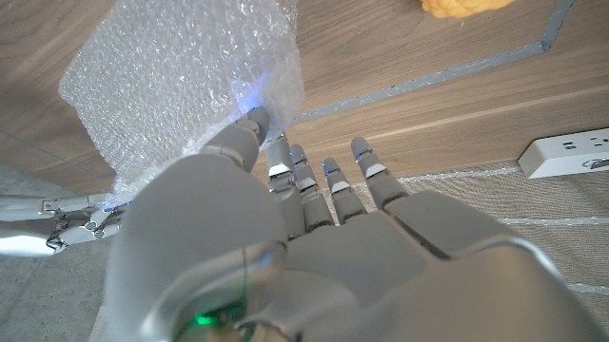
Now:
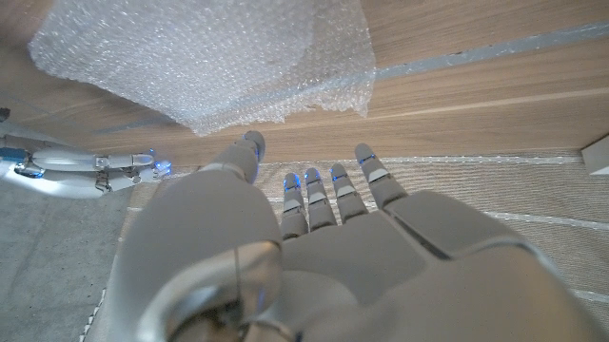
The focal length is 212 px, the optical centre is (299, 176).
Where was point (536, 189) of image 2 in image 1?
[491, 196]
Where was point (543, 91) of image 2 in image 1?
[464, 112]
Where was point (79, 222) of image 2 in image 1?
[68, 271]
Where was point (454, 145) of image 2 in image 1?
[417, 165]
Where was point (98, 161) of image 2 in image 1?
moved
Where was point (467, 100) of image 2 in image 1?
[412, 122]
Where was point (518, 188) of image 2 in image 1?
[476, 197]
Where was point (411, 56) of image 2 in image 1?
[360, 91]
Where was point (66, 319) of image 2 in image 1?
out of view
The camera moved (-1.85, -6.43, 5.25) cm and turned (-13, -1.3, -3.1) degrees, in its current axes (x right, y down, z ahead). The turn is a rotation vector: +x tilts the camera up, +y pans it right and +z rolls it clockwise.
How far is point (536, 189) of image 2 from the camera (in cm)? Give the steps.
In image 1: (491, 196)
Lens distortion: small
Without the rotation = (491, 196) rotated by (13, 1.3, 3.1) degrees = (500, 158)
Shift in x = 500 - 536 = -36 px
Pixels from centre = 500 - 299 = 201 px
Depth = (focal length · move right - pixels from centre · move ahead) / shift = (212 · (-1.85) - 201 · 5.25) / (-36) = (-392.2 - 1055.25) / (-36) = -1447.45 / (-36) = 40.2 cm
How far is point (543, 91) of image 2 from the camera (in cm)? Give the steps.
In image 1: (464, 112)
Lens distortion: small, but non-square pixels can throw off triangulation
Estimated depth ≈ 27.9 cm
